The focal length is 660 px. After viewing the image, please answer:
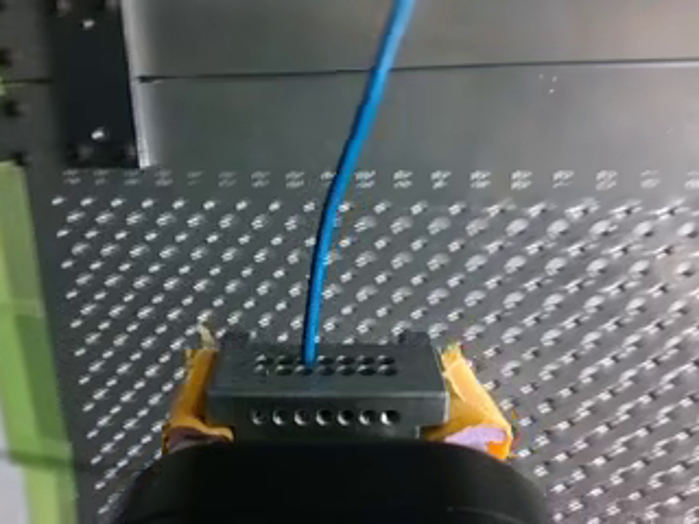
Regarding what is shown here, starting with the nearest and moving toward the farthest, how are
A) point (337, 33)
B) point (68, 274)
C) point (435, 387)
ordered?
point (435, 387)
point (337, 33)
point (68, 274)

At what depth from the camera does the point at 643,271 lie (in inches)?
13.48

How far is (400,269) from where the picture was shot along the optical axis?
366 mm

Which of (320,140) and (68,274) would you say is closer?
(320,140)

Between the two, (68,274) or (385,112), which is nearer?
(385,112)

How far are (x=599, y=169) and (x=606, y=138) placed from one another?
0.01m

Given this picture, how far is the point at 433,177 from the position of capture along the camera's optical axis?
35.0 cm

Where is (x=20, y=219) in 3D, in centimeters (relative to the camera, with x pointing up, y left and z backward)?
(2.7, 20.6, -40.5)

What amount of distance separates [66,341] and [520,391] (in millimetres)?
286

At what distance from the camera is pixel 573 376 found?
1.192 feet

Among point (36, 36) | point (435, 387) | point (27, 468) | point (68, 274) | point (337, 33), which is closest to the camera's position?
point (435, 387)

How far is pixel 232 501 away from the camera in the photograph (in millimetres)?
77

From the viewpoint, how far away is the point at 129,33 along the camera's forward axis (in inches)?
14.09

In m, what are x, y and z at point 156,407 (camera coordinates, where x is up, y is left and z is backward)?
(-0.095, 0.126, -0.422)

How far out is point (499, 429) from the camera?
11.4cm

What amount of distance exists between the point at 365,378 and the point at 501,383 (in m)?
0.28

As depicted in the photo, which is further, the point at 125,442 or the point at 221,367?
the point at 125,442

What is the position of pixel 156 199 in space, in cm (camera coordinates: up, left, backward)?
(3.7, 11.4, -38.4)

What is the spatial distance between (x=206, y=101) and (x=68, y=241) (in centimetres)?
12.8

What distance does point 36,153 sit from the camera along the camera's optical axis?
390mm

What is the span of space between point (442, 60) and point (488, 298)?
126 mm

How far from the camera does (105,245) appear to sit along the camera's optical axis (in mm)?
398

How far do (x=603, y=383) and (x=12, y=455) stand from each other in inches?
15.66
